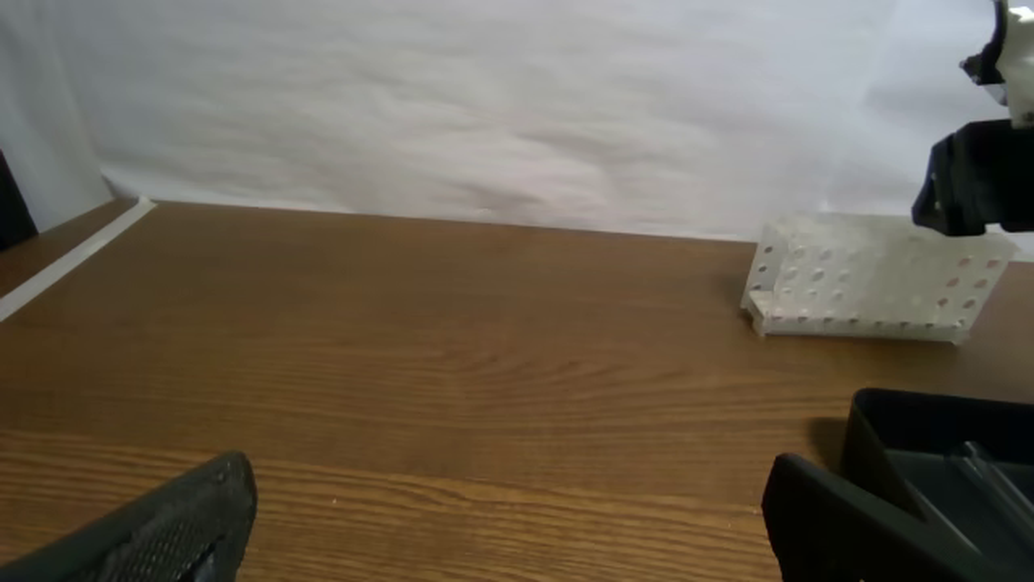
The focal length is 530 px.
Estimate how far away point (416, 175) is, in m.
0.627
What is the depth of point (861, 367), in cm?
41.1
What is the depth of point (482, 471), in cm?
31.3
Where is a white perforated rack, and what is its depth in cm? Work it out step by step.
Pixel: (857, 275)
Endpoints: (876, 335), (881, 217)
Apparent size = sqrt((881 - 876)^2 + (335 - 217)^2) = 118 px
Physical size ≈ 10.0 cm
Distance from the camera = focal length * physical size / apparent size = 530 * 10.0 / 118 = 44.9 cm
